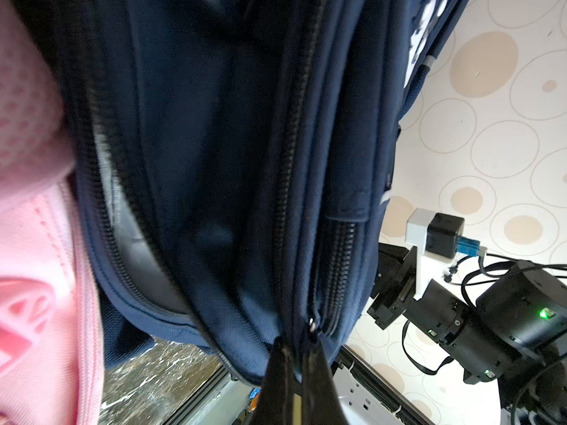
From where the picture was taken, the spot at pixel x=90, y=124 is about 6.2 cm away.
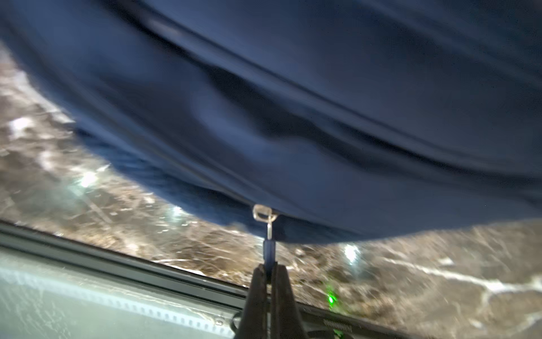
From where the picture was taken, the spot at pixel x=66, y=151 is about 13.4 cm away.
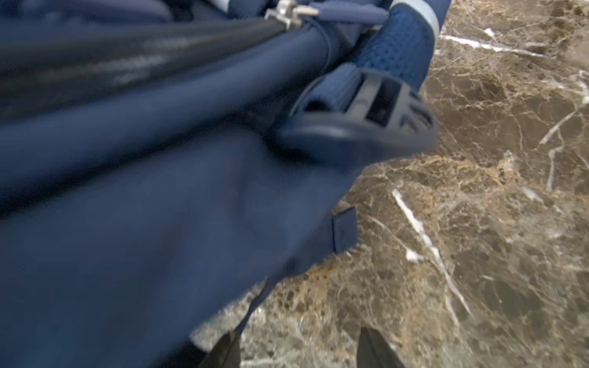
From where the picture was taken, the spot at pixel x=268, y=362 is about 14.8 cm away.
